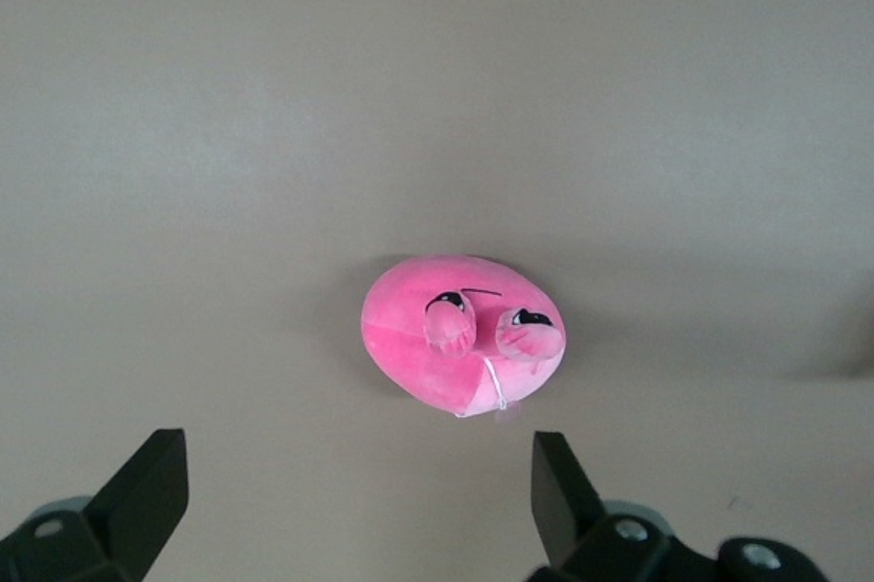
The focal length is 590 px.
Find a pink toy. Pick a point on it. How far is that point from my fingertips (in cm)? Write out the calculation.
Where the fingertips would meet: pixel (359, 466), depth ≈ 16.4 cm
Pink toy: pixel (457, 328), depth ≈ 44.9 cm
Ahead = object depth - fingertip depth = 44.9 - 16.4 = 28.5 cm
Right of the fingertips ≈ 5.7 cm
Down from the fingertips ≈ 0.2 cm
Distance = √(ahead² + right² + down²) = √(28.5² + 5.7² + 0.2²) = 29.1 cm
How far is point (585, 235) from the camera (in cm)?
62.8
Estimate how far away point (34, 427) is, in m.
0.65
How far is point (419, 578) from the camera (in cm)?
66.3
